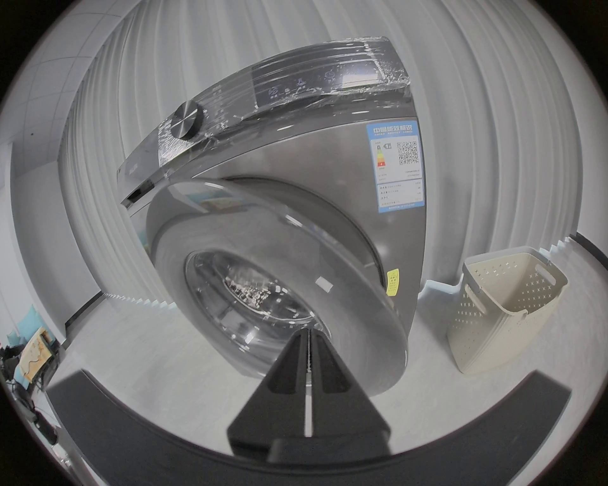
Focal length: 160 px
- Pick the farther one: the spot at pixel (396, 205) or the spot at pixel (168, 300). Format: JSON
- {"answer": "spot at pixel (168, 300)"}
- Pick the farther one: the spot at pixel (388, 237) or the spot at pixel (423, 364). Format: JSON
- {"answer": "spot at pixel (423, 364)"}
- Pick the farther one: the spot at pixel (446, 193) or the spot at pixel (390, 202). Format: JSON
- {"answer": "spot at pixel (446, 193)"}
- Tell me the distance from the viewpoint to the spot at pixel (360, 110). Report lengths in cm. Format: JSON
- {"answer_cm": 15}
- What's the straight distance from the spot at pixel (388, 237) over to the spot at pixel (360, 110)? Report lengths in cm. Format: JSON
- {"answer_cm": 16}
